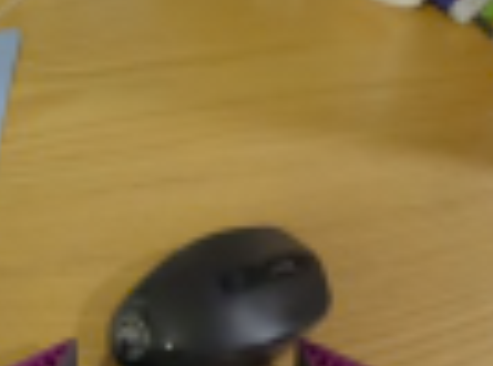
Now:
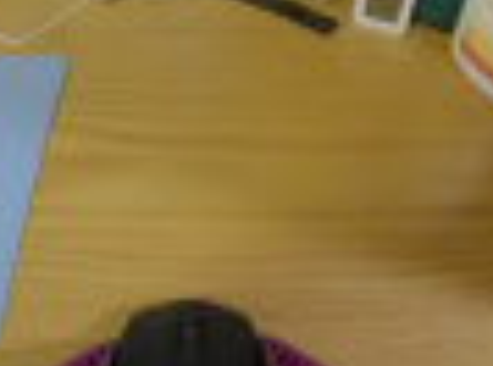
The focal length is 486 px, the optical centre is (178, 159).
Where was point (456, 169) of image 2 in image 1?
[352, 57]
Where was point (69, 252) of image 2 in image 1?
[35, 162]
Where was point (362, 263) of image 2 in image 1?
[273, 133]
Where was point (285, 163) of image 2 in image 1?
[202, 72]
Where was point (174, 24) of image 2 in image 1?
out of view
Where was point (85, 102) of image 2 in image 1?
[38, 58]
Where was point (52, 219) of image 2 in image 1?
[20, 142]
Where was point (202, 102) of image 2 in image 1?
[132, 42]
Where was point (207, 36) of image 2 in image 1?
out of view
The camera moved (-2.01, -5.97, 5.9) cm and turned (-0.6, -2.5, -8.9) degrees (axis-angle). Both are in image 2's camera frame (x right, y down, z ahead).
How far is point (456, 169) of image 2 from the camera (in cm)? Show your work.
Match in image 1: (352, 57)
Lens distortion: too large to triangulate
Depth by eye: about 25.5 cm
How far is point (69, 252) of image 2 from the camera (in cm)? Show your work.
Match in image 1: (35, 162)
Lens distortion: small
With the camera's turn undone = (35, 162) rotated by (0.6, 2.5, 8.9) degrees = (59, 137)
Shift in y = 137 - 252 = -115 px
Pixels from centre = 137 - 159 = -22 px
Depth = (focal length * move down - pixels from centre * move ahead) / shift = (486 * (-5.97) - (-22) * 5.9) / (-115) = (-2901.42 - (-129.8)) / (-115) = -2771.62 / (-115) = 24.1 cm
